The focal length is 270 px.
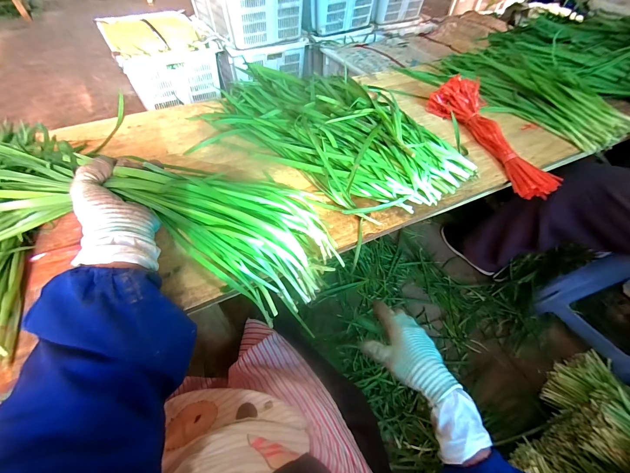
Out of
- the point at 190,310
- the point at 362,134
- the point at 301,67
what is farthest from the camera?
the point at 301,67

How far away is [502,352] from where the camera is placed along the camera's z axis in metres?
0.935

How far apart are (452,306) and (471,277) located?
0.635 feet

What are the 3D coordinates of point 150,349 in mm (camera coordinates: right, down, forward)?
(-147, 102, 242)

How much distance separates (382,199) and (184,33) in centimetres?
170.5

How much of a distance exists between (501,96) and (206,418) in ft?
2.942

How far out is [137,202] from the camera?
0.987 feet

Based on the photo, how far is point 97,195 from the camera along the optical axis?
0.912ft

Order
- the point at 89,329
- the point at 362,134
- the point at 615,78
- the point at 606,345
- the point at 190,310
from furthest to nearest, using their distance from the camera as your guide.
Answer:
the point at 606,345, the point at 615,78, the point at 362,134, the point at 190,310, the point at 89,329

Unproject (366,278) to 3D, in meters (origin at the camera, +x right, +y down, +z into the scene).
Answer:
(0.198, 0.161, 1.048)

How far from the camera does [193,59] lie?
4.652ft

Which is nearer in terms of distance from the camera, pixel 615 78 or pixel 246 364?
pixel 246 364

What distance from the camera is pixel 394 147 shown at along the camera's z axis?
0.401 metres

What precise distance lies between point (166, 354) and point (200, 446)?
0.131 meters

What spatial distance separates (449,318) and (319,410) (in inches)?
30.31

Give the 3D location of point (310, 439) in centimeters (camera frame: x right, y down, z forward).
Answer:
(-0.5, 25.3, 33.6)

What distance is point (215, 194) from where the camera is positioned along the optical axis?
31.9 centimetres

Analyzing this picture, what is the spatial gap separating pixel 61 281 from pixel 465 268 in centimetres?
124.4

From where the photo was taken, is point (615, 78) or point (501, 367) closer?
point (615, 78)

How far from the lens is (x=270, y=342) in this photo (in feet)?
1.608

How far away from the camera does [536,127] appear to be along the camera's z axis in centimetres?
60.6

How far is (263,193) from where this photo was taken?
0.341 meters

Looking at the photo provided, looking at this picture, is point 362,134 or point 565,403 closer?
point 362,134
